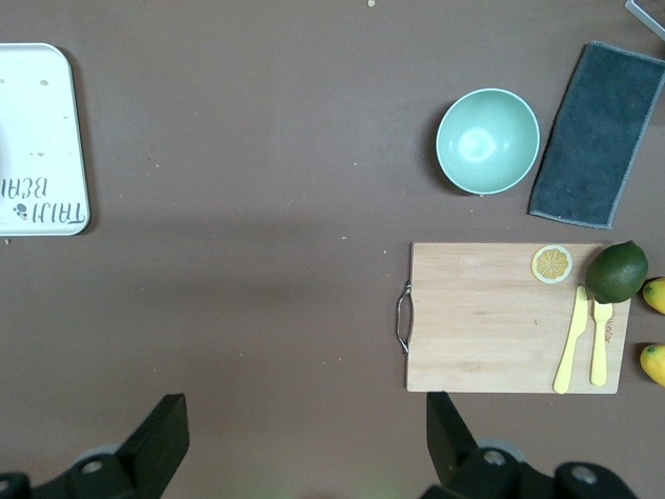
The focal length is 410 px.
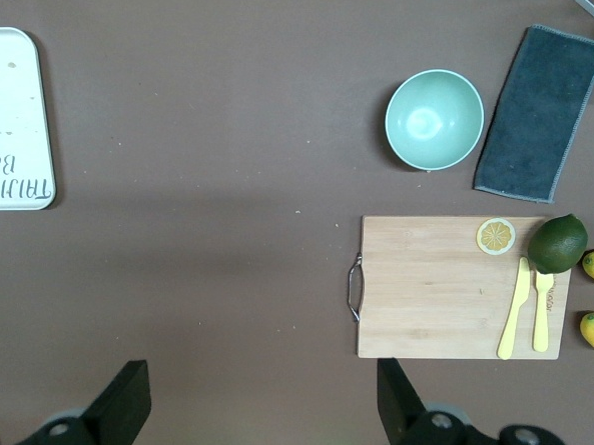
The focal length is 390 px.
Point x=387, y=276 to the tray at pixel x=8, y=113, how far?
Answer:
About 25 in apart.
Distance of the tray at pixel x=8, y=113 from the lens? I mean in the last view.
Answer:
Roughly 23 in from the viewpoint.
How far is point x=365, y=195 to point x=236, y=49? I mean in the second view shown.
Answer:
Close to 11 in.
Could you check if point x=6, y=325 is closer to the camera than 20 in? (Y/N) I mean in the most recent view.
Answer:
N.
